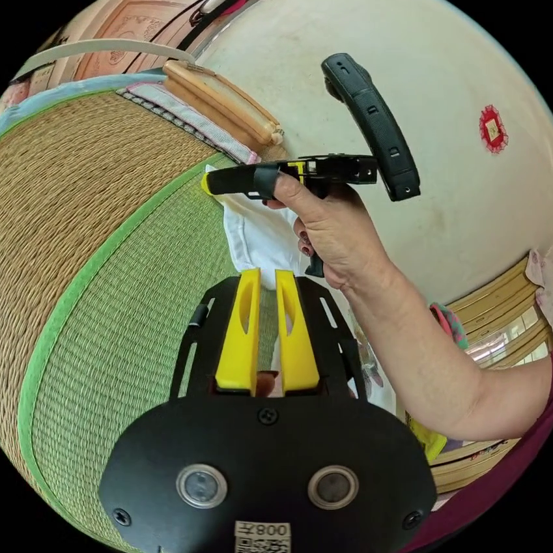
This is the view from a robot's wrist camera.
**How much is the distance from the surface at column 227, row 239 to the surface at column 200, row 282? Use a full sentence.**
distance from the surface at column 227, row 239 to the surface at column 200, row 282 is roughly 6.4 cm

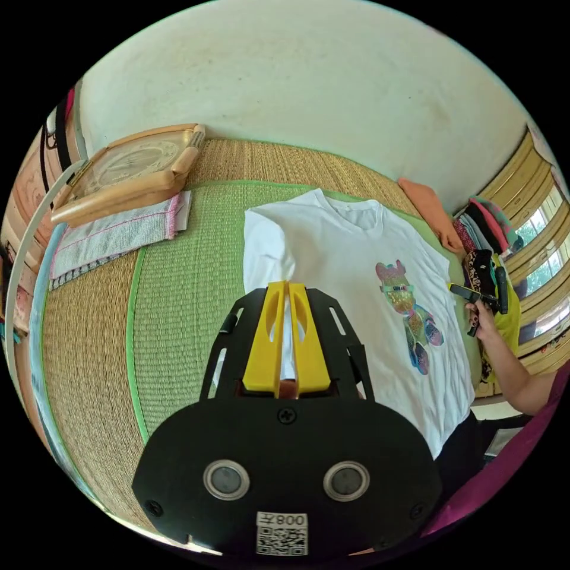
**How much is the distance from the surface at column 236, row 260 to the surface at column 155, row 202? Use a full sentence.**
distance from the surface at column 236, row 260 to the surface at column 155, row 202 is roughly 21.1 cm

